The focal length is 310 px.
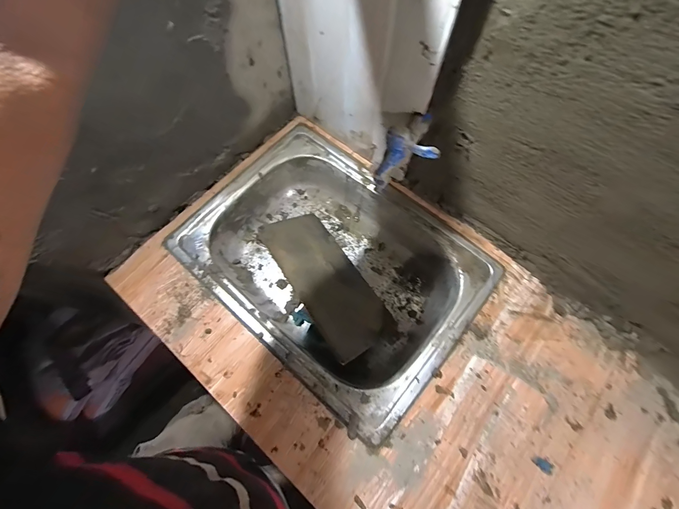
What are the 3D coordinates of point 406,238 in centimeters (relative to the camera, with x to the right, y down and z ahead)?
(15.2, -3.7, 70.4)

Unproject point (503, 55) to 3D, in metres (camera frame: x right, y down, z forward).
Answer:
(0.188, -0.228, 0.358)

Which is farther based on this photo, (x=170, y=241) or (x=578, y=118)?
(x=170, y=241)

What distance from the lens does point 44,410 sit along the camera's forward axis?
1190mm

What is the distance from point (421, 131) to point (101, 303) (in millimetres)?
1297

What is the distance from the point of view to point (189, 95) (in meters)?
0.493

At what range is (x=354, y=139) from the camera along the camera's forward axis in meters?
0.632

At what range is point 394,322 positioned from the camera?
656 mm

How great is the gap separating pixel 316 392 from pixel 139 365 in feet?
4.019

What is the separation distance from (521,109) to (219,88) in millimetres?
462

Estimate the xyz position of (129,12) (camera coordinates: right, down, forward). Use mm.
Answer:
(-240, -275, 356)

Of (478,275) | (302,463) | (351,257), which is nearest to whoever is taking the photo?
(302,463)

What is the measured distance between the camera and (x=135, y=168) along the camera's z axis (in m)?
0.495

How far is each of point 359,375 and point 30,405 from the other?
4.338 ft

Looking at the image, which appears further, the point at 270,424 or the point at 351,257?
the point at 351,257

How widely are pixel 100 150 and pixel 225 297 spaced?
286mm

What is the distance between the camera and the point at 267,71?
58.8 centimetres

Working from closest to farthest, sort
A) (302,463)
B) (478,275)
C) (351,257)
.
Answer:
(302,463), (478,275), (351,257)

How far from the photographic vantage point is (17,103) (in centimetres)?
13.8

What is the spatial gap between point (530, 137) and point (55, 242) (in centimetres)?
69.3

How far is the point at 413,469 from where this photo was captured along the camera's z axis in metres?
0.465

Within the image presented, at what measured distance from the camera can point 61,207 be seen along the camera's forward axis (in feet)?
1.451

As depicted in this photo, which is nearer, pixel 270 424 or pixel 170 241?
pixel 270 424
